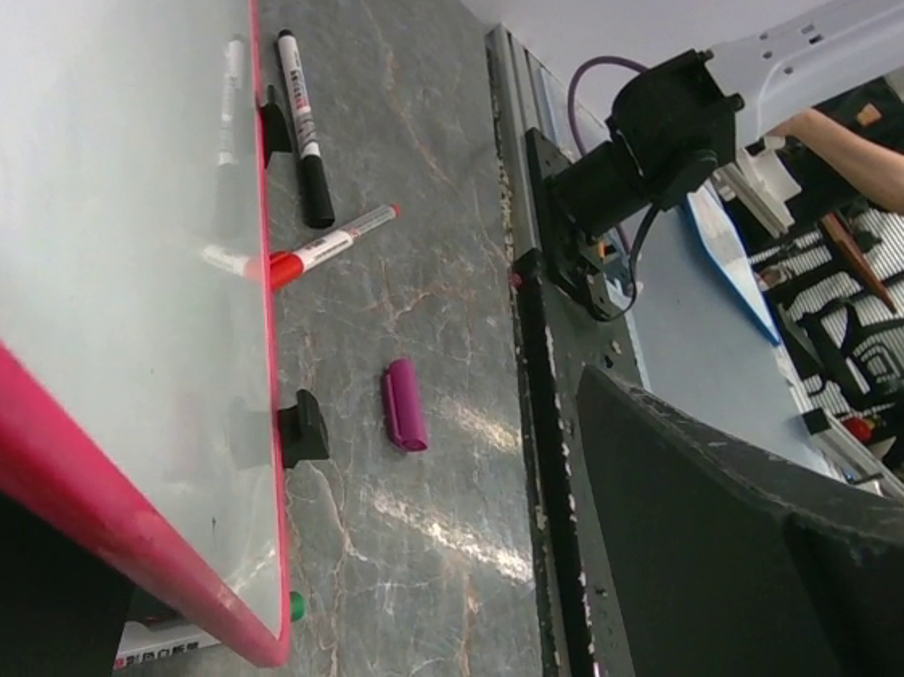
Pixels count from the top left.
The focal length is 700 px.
After a quarter turn clockwise of the image, which of the purple cap near (399, 380) or the marker near (319, 211) lies closer to the right edge?
Answer: the marker
If you convert top-origin pixel y to y-up coordinates using y' = height - y, which has the larger y', the purple cap near (399, 380) or the marker near (319, 211)?
Answer: the marker
